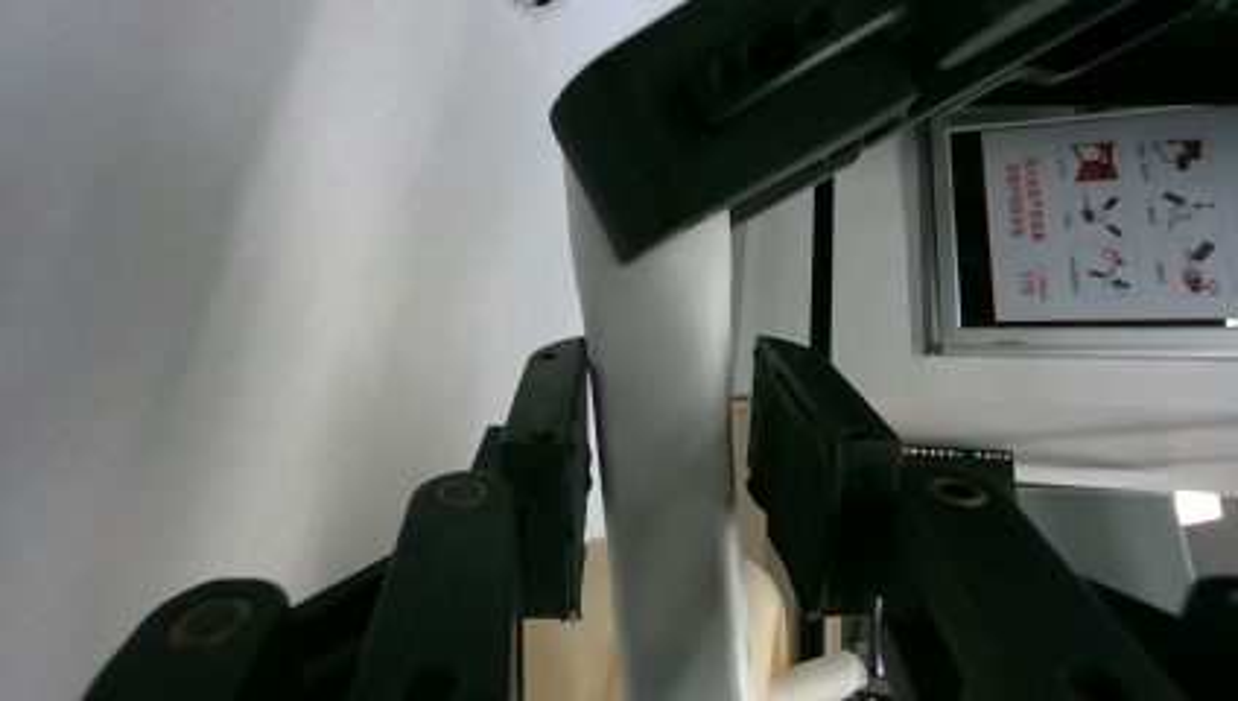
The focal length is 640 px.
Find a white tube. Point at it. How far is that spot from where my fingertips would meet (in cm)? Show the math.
Where the fingertips would meet: at (668, 387), depth ≈ 11.2 cm
White tube: at (655, 299), depth ≈ 8.7 cm
Ahead = object depth - fingertip depth = 8.7 - 11.2 = -2.5 cm
Right of the fingertips ≈ -0.4 cm
Down from the fingertips ≈ -1.3 cm
Straight-line distance = √(ahead² + right² + down²) = √((-2.5)² + (-0.4)² + (-1.3)²) = 2.8 cm
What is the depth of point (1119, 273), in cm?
132.8
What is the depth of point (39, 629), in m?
0.095
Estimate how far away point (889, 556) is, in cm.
7.4
